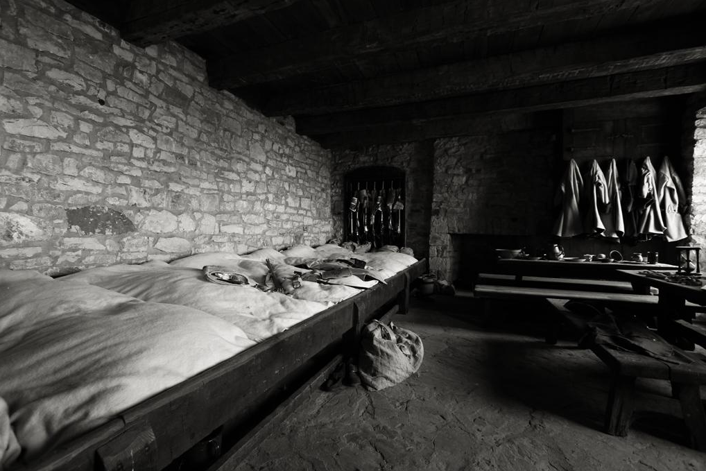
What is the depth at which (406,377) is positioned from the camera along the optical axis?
8.01 ft

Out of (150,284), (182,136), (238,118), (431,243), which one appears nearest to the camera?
(150,284)

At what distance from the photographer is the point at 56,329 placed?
4.17 ft

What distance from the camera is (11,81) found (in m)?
2.18

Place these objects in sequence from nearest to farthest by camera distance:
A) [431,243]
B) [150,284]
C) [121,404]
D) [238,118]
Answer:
[121,404], [150,284], [238,118], [431,243]

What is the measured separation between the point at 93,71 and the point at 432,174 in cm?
510

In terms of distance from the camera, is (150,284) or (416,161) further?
(416,161)

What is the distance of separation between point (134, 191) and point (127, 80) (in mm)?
1028

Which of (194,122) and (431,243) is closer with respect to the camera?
(194,122)

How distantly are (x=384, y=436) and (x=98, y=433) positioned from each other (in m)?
1.46

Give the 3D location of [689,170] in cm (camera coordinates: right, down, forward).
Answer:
(454, -88, 422)

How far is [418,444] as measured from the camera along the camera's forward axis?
1.75 meters

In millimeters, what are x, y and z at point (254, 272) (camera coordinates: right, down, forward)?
(-938, 358, 2991)

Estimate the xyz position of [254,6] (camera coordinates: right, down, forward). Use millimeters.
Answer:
(-739, -1713, 2338)

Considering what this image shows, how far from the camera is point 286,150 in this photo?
537 cm

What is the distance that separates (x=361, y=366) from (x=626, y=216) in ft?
15.5

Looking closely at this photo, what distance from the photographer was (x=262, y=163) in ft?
15.6

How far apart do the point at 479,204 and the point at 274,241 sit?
3.71 m

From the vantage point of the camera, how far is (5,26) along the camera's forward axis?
2134 mm

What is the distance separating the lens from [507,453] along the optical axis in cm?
169

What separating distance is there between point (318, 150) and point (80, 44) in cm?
419

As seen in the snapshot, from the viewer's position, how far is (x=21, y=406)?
0.88 metres
